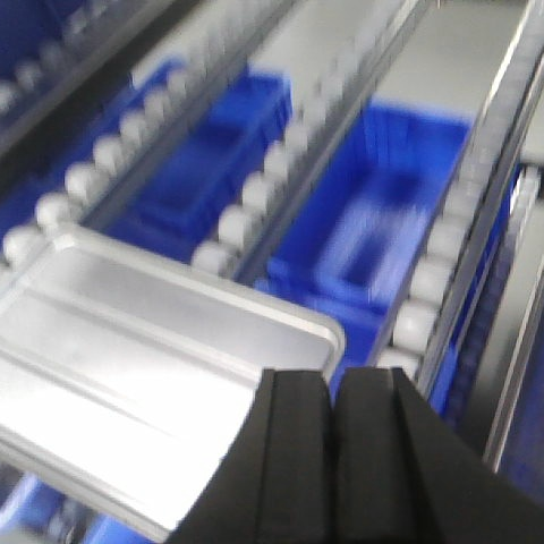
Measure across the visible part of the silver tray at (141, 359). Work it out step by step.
Actual size ~ 14.0 cm
Opposite edges: (70, 494), (190, 269)
Size in the image = sqrt((190 - 70)**2 + (494 - 269)**2) = 255 px
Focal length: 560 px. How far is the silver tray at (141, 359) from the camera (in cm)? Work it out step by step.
Distance = focal length * actual size / size in the image = 560 * 14.0 / 255 = 30.7 cm
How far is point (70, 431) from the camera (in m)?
0.309
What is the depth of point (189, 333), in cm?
34.8
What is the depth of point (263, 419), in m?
0.099
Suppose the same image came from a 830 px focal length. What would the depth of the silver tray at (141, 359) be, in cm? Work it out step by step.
Distance = focal length * actual size / size in the image = 830 * 14.0 / 255 = 45.6 cm
